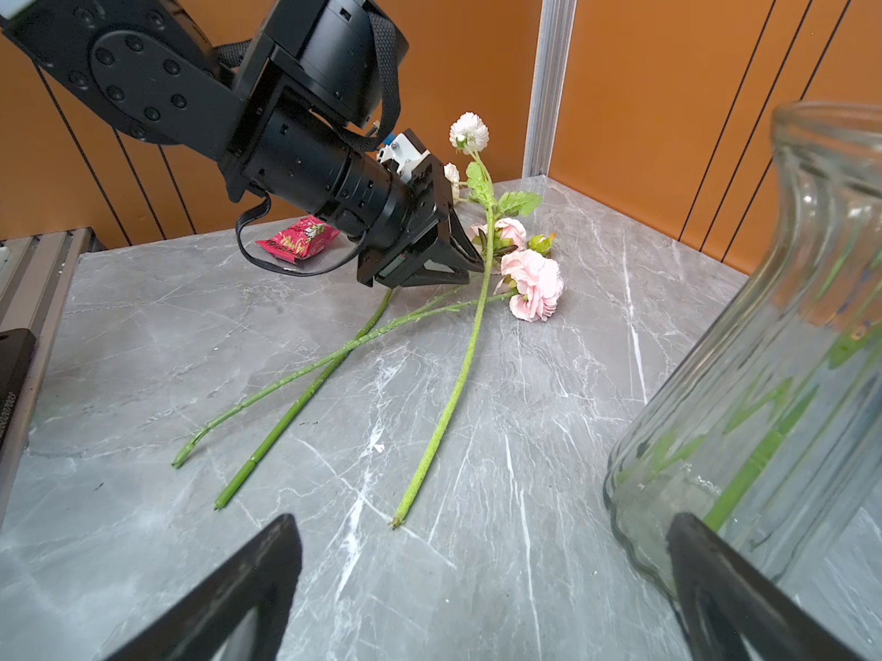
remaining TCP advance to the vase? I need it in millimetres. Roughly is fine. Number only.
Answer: 46
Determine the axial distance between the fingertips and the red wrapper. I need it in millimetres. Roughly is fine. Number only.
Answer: 377
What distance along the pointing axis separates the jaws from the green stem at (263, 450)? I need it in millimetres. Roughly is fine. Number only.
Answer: 127
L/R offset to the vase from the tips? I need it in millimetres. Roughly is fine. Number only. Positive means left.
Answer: -111
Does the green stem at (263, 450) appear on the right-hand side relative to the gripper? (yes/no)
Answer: no
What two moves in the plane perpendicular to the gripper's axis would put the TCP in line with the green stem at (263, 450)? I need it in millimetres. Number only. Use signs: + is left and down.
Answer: (147, 100)
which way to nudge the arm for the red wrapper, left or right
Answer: left
